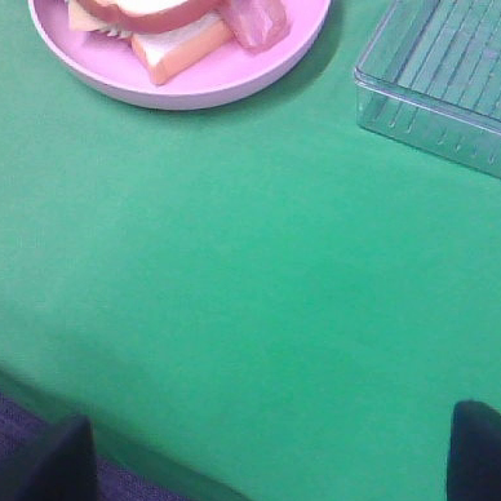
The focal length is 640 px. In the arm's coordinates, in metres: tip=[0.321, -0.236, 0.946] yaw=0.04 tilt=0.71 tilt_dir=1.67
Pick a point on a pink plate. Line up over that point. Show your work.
Pink plate: at (231, 74)
Where the gripper would land: (275, 493)
Gap right in the image: about -0.025 m
Gap up in the image: about 0.267 m
Image right, in the arm's axes = (cos(yaw), sin(yaw)) = (cos(0.04), sin(0.04)) = (0.999, 0.040)
Image up, in the arm's axes = (-sin(yaw), cos(yaw)) = (-0.040, 0.999)
Move = gap right * image right + gap up * image up = -0.025 * (0.999, 0.040) + 0.267 * (-0.040, 0.999) = (-0.036, 0.266) m
Target = tip + move = (0.321, -0.236) + (-0.036, 0.266) = (0.285, 0.030) m
Length of the move = sqrt((-0.036)^2 + 0.266^2) = 0.268 m
Lined up to begin with (within 0.02 m)? 0.268 >= 0.02, so no
